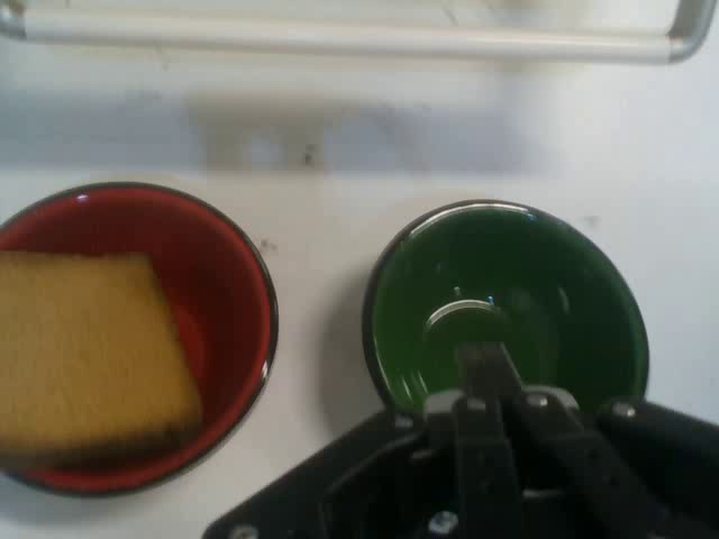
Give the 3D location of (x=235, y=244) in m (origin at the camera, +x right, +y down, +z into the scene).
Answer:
(-0.064, -0.013, 0.348)

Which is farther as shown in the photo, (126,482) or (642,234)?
(642,234)

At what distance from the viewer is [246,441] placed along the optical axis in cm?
35.8

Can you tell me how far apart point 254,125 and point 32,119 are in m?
0.131

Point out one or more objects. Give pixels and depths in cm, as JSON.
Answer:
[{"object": "toast", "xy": [90, 348], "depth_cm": 31.5}, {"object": "green bowl", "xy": [562, 293], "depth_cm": 38.4}, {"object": "red bowl", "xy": [230, 293], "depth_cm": 36.2}]

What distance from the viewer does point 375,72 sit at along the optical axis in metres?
0.459

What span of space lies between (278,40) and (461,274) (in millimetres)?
164

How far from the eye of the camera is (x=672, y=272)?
16.95 inches

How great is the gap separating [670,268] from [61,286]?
353 mm

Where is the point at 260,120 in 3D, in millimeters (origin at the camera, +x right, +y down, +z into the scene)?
(-64, -94, 432)

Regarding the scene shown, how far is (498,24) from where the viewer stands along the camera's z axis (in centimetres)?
48.7

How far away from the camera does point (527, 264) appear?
1.267 feet

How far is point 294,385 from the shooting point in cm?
37.2

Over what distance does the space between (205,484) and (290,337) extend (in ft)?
0.290

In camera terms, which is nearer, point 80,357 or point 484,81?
point 80,357

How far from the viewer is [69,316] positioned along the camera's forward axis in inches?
12.49

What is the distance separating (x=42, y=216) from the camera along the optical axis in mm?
327
